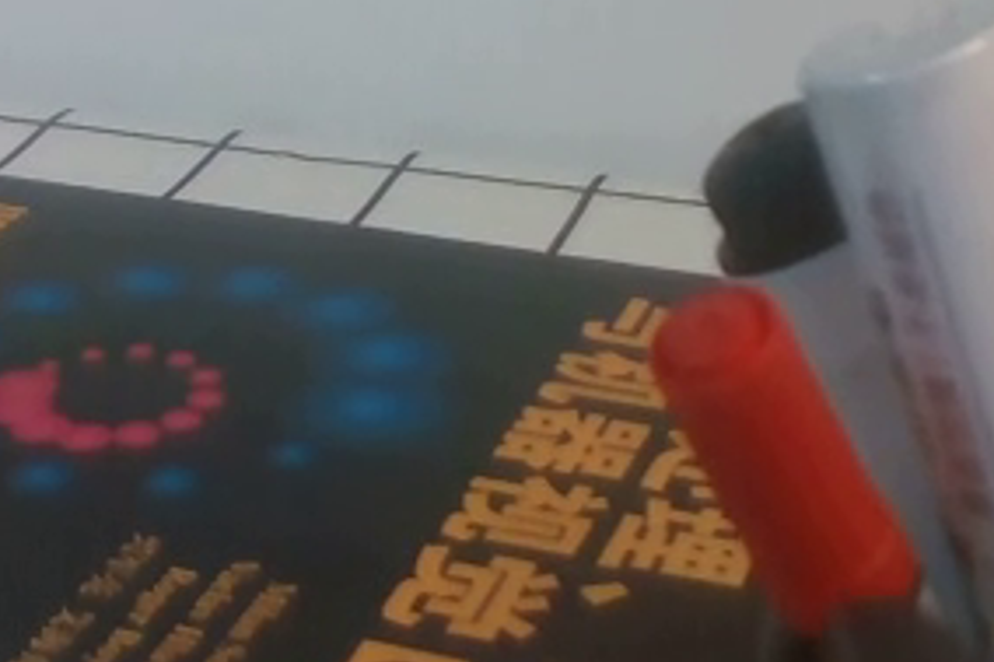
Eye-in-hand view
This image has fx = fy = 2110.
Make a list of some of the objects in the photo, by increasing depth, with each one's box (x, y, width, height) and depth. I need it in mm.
- red capped pen: [651, 284, 269, 350], 129 mm
- white marker: [704, 102, 276, 539], 148 mm

